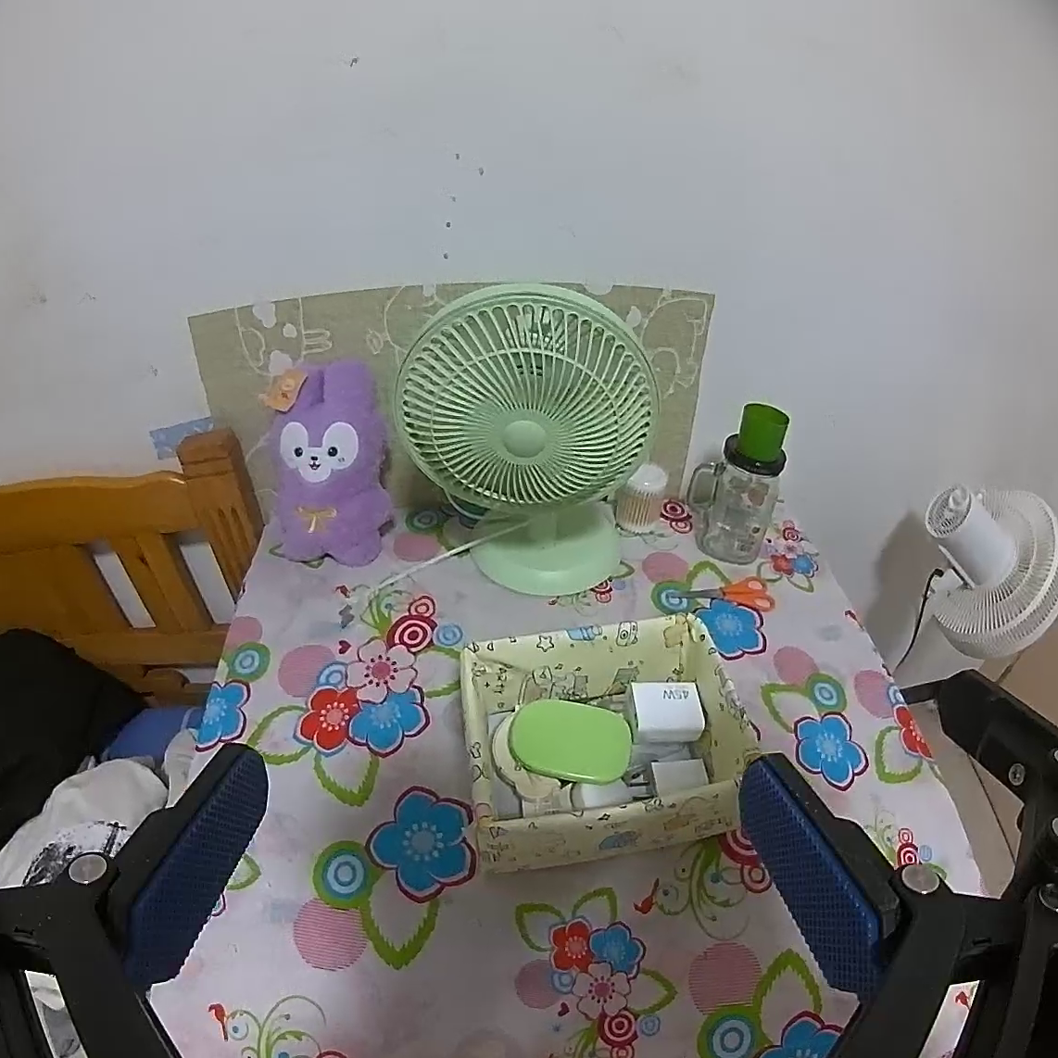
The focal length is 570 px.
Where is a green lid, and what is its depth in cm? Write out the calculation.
Pixel: (569, 743)
Opposite edges: (507, 731), (632, 752)
Size in the image = √((632 - 507)² + (752 - 731)²) = 127 px
Physical size ≈ 9.6 cm
Depth = focal length × physical size / size in the image = 570 × 9.6 / 127 = 43.1 cm
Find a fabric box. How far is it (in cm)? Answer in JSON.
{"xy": [610, 836], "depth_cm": 35.1}
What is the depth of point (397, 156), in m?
0.436
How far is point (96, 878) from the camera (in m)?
0.061
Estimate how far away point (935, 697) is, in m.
1.285
